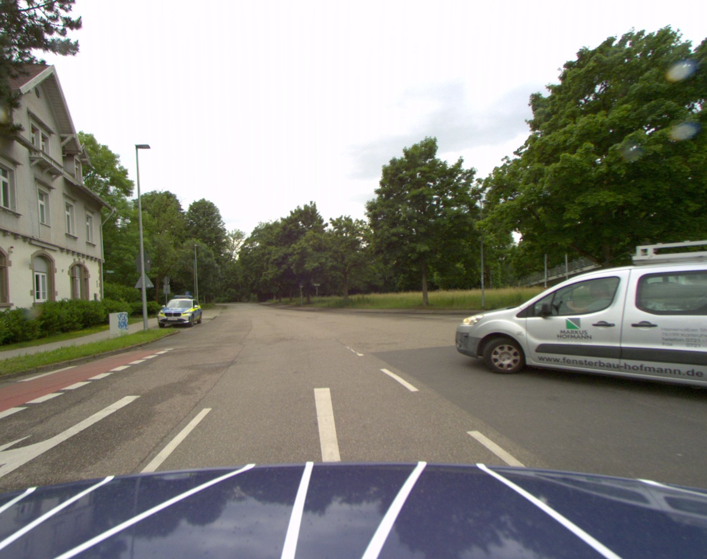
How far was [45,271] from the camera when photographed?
1620 centimetres

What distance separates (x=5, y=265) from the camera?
12.7 m

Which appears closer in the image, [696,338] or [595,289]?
[696,338]

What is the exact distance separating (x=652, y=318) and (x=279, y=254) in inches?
1590

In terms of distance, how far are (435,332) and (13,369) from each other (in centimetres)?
1265

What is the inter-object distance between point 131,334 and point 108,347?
5.29 metres

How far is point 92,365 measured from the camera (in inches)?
324

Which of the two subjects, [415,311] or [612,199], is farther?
[415,311]

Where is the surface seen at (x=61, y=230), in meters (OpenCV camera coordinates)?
(-17.19, -2.91, 17.52)

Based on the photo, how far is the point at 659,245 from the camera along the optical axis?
1813cm

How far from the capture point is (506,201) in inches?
792

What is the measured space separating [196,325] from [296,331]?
31.2ft

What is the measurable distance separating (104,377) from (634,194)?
20132 mm

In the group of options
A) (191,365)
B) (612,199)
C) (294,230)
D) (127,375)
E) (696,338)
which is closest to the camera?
(696,338)

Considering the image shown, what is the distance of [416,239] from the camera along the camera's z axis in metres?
23.5

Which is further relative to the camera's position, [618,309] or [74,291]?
[74,291]

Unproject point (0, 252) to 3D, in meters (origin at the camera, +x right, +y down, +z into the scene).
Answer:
(-15.30, -1.22, 12.52)

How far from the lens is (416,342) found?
1042 cm

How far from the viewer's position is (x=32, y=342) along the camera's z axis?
1104cm

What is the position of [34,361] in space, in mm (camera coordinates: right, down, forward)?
(-8565, 2169, 7737)

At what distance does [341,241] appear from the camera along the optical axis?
32.2 metres

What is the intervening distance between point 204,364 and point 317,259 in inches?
959

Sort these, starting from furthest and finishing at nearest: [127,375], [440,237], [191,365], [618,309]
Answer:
1. [440,237]
2. [191,365]
3. [127,375]
4. [618,309]
